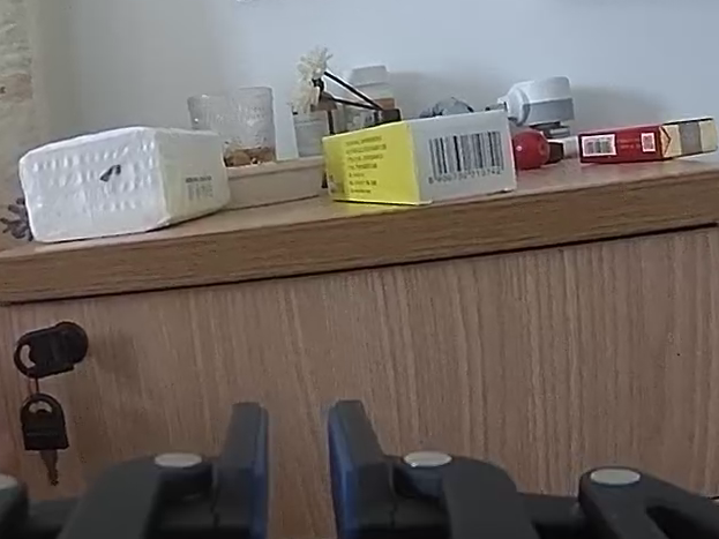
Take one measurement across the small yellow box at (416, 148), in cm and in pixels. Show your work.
True span ≈ 4.0 cm
Edges: (413, 118), (424, 203)
Apparent span = √((424 - 413)² + (203 - 118)²) = 86 px
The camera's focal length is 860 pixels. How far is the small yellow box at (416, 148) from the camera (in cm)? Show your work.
Distance from the camera = focal length · true span / apparent span = 860 · 4.0 / 86 = 40.0 cm
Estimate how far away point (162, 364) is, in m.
0.44
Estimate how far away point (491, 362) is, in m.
0.41
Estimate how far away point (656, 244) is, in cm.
38.9
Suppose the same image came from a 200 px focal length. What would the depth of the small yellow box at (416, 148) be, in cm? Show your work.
Distance from the camera = focal length · true span / apparent span = 200 · 4.0 / 86 = 9.3 cm
